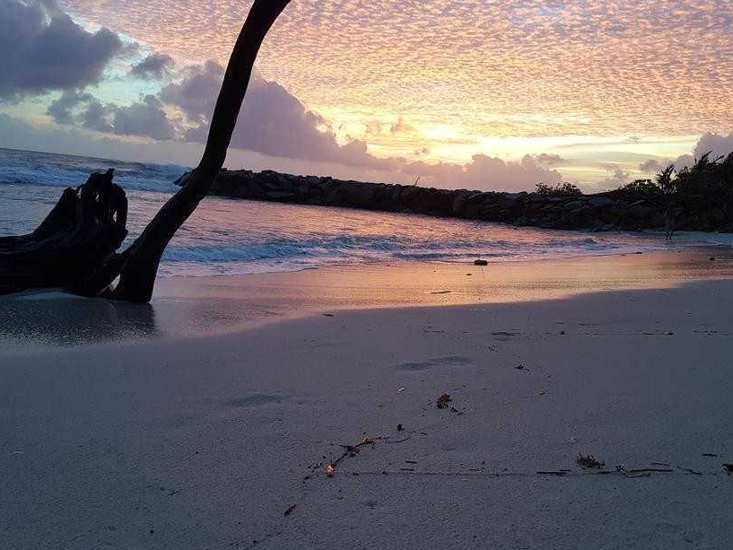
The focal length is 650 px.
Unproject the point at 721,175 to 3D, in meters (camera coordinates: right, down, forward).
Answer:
(18.67, -5.23, 34.22)

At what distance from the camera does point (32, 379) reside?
340cm

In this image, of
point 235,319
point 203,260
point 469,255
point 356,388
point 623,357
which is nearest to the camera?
point 356,388

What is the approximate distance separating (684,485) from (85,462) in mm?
1978

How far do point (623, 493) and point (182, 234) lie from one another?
12.6 m

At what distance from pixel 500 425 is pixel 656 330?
2.88 meters

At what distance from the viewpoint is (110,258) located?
658cm

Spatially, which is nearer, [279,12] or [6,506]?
[6,506]

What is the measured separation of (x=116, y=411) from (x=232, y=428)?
1.97 feet

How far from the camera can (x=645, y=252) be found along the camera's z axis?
17549 millimetres

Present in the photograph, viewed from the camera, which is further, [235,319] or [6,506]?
[235,319]

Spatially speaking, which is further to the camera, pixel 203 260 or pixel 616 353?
pixel 203 260

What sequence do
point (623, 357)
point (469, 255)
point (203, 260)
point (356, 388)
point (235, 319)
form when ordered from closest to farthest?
point (356, 388) < point (623, 357) < point (235, 319) < point (203, 260) < point (469, 255)

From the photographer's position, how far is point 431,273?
1096 centimetres

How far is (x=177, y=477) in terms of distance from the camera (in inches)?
84.1

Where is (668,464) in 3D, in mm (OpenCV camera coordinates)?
(1023, 641, 2186)

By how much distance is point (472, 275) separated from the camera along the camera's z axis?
1077cm

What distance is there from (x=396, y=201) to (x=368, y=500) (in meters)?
38.8

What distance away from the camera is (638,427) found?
257 cm

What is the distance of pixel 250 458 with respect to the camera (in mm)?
2296

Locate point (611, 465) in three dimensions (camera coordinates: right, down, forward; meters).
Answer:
(0.83, 0.64, 2.18)

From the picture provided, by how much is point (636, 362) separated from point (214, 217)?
1634 cm

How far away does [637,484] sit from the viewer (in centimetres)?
202
